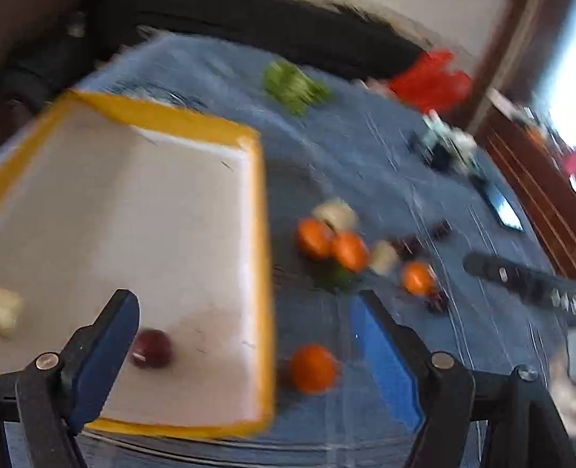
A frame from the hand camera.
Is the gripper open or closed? It is open.
How far is the spot at [431, 82] from where the picture was taken? Approximately 116.5 cm.
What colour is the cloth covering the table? The cloth on the table is blue.
Can you tell how far the phone at [503, 207] is from the camera? Approximately 55.4 cm.
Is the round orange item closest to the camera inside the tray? No, the closest round orange item is on the cloth, just outside the tray.
Now find how far the dark red fruit at [152, 350] is from the spot at [431, 82]. Approximately 139.2 cm.
